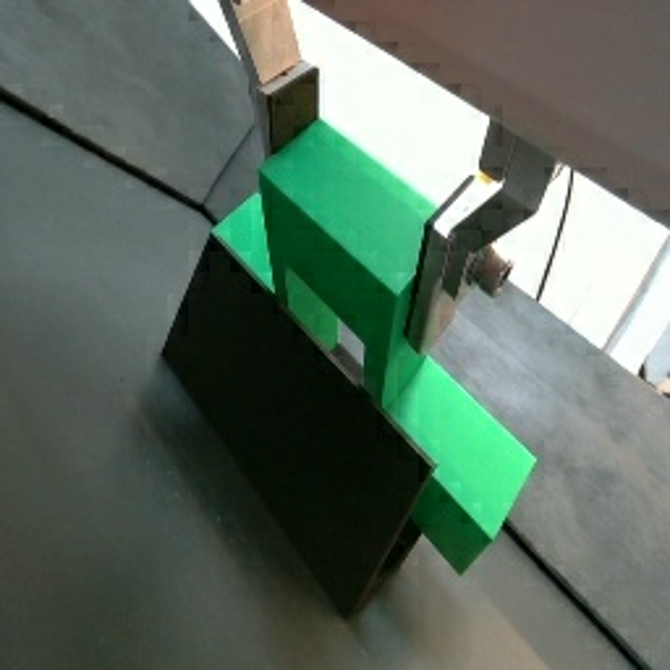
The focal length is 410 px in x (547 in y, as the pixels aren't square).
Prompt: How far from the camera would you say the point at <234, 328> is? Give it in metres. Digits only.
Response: 0.170

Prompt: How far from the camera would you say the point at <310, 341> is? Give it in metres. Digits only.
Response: 0.151

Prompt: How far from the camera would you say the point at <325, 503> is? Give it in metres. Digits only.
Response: 0.143

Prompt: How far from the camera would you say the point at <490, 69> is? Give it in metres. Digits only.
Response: 0.062

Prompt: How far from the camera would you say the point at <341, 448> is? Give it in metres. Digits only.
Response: 0.142

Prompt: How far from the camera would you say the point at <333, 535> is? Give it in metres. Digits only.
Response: 0.140

